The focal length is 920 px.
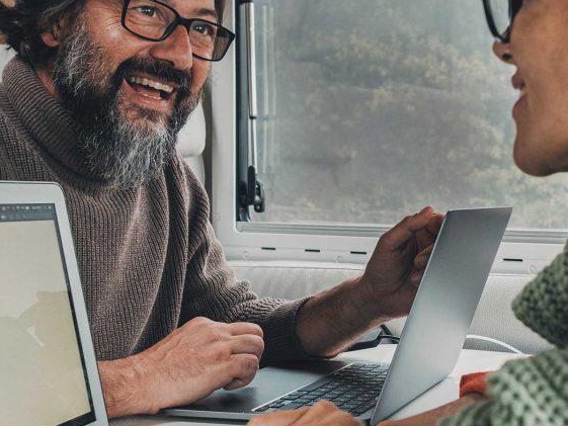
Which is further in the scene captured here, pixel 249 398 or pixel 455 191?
pixel 455 191

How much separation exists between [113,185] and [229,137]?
1.32 metres

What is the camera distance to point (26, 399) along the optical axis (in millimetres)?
779

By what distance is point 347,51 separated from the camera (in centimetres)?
256

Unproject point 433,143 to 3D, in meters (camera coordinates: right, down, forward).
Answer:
(0.40, -0.19, 2.45)

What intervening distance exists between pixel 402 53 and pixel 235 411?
1.60 metres

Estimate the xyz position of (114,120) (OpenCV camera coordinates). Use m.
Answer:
(-0.27, -0.15, 1.46)

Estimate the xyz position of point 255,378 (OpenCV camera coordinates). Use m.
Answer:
(-0.04, 0.23, 1.27)

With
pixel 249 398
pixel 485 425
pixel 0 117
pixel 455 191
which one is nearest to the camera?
pixel 485 425

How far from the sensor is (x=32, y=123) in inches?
55.2

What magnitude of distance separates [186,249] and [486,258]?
573mm

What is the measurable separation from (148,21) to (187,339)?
0.64m

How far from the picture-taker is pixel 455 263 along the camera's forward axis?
1.11m

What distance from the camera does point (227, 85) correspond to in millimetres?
2763

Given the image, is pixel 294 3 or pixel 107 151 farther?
pixel 294 3

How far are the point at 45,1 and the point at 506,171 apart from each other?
4.20ft

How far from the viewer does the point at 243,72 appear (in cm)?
276

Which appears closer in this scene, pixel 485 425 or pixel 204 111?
pixel 485 425

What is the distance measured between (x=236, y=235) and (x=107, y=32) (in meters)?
1.32

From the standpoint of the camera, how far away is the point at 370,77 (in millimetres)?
2526

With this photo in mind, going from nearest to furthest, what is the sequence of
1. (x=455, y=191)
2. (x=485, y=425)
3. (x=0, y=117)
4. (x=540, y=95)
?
(x=485, y=425) → (x=540, y=95) → (x=0, y=117) → (x=455, y=191)

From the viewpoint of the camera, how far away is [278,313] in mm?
1494

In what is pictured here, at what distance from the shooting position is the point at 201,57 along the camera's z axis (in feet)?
5.35
